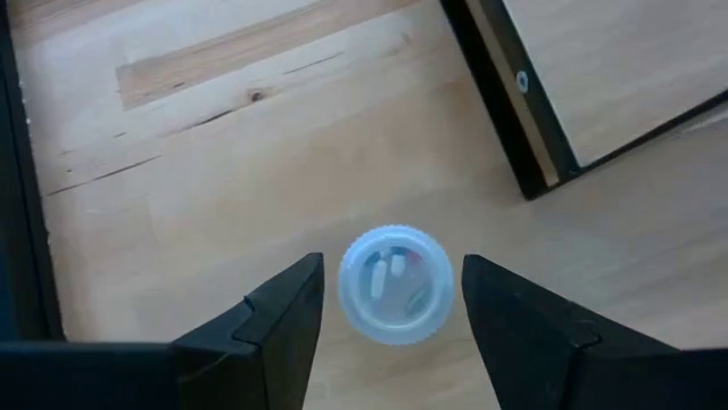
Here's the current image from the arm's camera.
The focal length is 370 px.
Sideways and up-down adjustment to point the claw at the white cap? Report lengths in m.
=> right by 0.002, down by 0.013
